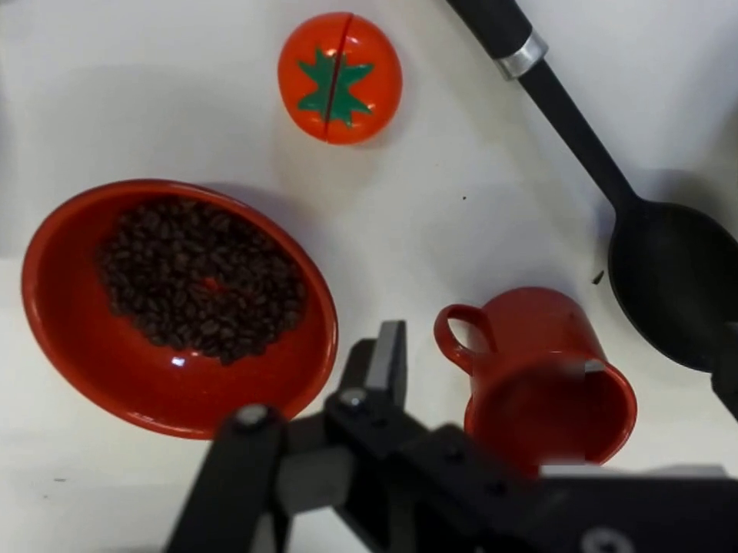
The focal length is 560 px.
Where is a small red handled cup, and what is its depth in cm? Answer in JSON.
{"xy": [540, 331], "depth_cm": 30.3}
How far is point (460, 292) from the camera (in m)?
0.355
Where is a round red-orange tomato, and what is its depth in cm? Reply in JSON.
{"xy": [340, 79], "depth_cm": 25.1}
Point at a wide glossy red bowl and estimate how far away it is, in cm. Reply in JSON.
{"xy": [130, 369], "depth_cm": 34.7}
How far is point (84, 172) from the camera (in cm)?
31.5
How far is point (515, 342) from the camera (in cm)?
30.0
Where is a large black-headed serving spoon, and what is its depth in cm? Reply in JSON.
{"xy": [683, 277], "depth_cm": 31.7}
